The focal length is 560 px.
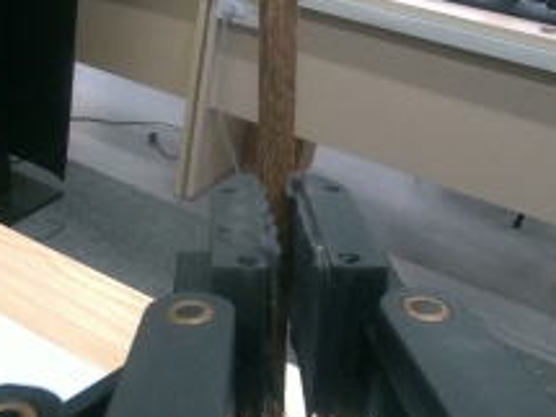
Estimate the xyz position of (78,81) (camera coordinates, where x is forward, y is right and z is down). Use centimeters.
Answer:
(258.2, -95.1, -60.4)

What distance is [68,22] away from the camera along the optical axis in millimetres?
1258

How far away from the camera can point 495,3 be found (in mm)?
1510

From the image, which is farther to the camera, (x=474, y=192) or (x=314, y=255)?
(x=474, y=192)

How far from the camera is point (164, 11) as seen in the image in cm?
160.5

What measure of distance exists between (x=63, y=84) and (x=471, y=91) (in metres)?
0.998

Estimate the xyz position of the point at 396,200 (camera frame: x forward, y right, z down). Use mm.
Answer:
(2153, 437, -31)

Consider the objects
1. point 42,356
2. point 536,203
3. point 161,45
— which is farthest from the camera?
point 161,45

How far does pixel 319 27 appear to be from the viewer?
4.753ft

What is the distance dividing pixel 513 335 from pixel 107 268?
1.107 metres

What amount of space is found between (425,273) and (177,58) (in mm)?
999

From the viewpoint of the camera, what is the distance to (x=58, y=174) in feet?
4.882

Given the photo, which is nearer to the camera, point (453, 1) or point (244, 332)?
point (244, 332)

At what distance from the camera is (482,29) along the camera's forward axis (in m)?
1.303

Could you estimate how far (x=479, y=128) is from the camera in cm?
142.4

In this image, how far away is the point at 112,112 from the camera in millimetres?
2340

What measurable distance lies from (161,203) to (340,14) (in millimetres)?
805

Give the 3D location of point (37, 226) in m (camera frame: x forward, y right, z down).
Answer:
(1.537, -0.682, 0.052)

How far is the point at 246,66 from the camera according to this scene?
1583 mm

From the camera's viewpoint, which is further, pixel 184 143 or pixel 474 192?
pixel 184 143

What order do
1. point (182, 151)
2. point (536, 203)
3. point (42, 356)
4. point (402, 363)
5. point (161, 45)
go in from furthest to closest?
1. point (182, 151)
2. point (161, 45)
3. point (536, 203)
4. point (42, 356)
5. point (402, 363)

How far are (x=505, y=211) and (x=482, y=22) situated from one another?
1100 millimetres

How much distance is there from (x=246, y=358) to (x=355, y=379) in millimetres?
16
